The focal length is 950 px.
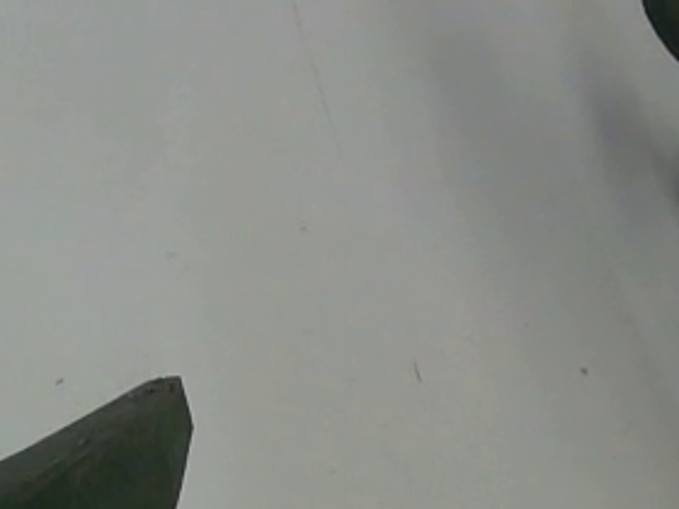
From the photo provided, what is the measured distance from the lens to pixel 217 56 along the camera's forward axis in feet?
1.484

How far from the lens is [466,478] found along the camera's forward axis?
398 millimetres

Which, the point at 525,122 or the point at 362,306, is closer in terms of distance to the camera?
the point at 362,306

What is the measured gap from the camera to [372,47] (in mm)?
515

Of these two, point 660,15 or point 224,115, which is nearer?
point 224,115

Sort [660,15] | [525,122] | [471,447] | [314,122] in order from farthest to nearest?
[660,15]
[525,122]
[314,122]
[471,447]

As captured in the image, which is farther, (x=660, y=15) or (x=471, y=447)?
(x=660, y=15)

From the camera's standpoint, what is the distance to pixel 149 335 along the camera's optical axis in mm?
360

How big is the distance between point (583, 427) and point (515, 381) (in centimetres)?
4.3

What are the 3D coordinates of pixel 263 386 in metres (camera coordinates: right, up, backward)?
(-0.028, -0.051, -0.373)

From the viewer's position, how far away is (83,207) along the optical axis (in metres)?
0.376

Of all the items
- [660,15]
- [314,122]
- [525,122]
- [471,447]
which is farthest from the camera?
[660,15]

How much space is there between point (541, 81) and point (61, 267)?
0.340m

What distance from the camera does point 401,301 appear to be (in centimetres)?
43.1

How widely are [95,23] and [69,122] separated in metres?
0.059

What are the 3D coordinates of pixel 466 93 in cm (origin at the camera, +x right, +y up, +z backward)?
(7.3, 9.2, -53.9)

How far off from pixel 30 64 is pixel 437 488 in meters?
0.237

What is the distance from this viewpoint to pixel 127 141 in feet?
1.317

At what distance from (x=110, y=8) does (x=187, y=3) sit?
4.1 centimetres

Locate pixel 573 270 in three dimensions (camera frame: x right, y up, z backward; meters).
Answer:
(0.127, -0.009, -0.504)

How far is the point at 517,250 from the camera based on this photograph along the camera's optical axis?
1.607 ft

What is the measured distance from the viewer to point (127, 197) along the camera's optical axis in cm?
38.7

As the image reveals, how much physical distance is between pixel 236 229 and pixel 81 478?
0.294 metres
